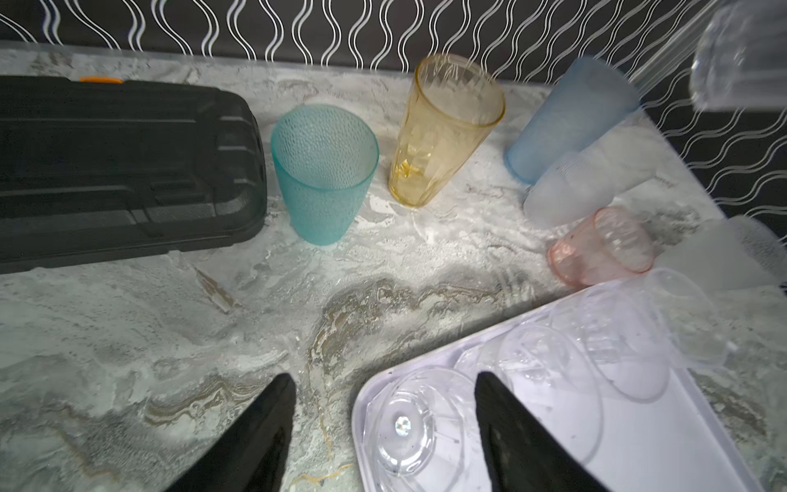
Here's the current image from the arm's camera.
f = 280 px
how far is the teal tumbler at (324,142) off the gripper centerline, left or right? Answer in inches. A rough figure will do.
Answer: The horizontal offset in the image from the tool tip to the teal tumbler at (324,142) is 2 inches to the left.
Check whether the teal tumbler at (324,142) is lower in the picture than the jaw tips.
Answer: No.
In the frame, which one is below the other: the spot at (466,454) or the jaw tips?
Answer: The spot at (466,454) appears below the jaw tips in the frame.
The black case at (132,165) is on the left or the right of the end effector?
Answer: With the gripper as reference, the black case at (132,165) sits to the left.
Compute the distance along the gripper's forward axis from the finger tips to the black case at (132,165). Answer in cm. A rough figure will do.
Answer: The gripper's remaining advance to be level with the black case at (132,165) is 15 centimetres.
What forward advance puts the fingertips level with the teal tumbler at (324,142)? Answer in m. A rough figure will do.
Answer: Looking down the gripper's axis, the fingertips are behind the teal tumbler at (324,142) by 0.19 metres.
